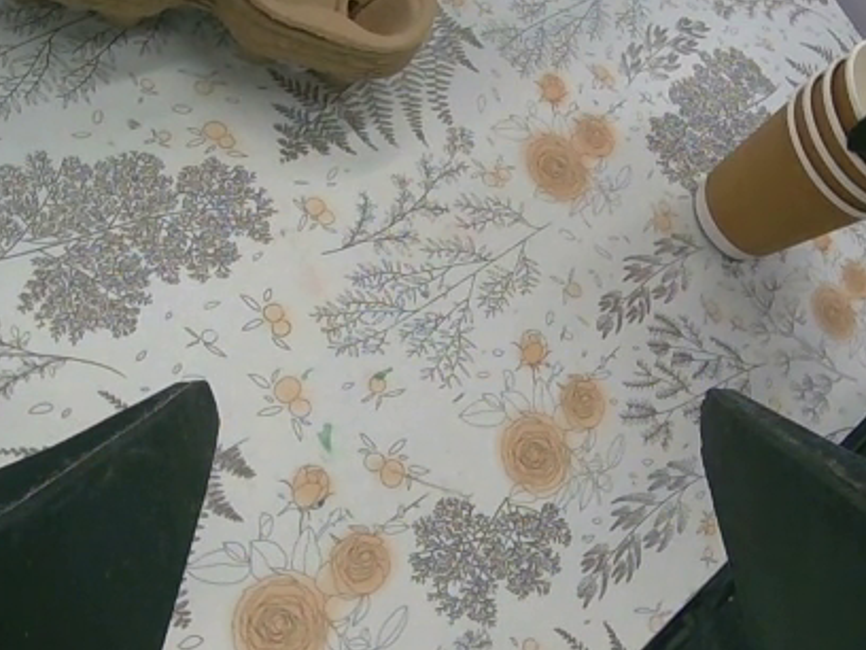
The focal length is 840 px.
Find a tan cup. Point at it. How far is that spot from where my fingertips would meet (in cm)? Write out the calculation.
Where the fingertips would meet: at (455, 406), depth ≈ 14.9 cm
Tan cup: at (765, 200), depth ≈ 47.5 cm
Forward = object depth − fingertip depth = 47.5 − 14.9 = 32.6 cm
Right of the fingertips ≈ 17.4 cm
Down from the fingertips ≈ -7.8 cm
Total distance = √(forward² + right² + down²) = √(32.6² + 17.4² + (-7.8)²) = 37.8 cm
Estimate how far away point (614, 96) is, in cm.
53.3
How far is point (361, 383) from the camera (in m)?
0.390
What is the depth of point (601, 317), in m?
0.467
